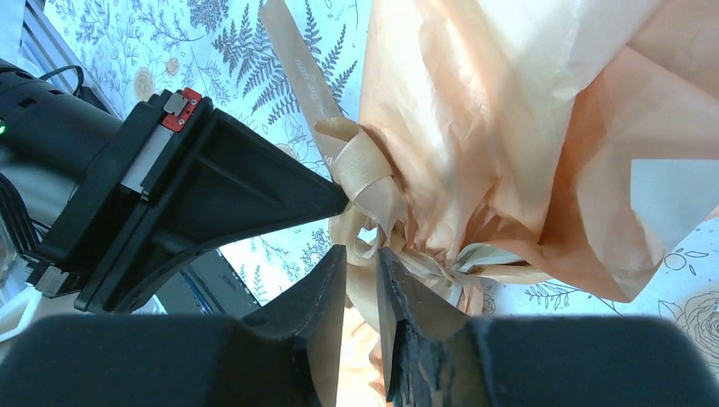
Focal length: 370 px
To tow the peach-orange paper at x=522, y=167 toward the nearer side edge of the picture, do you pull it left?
no
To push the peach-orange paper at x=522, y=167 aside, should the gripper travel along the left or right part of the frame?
right
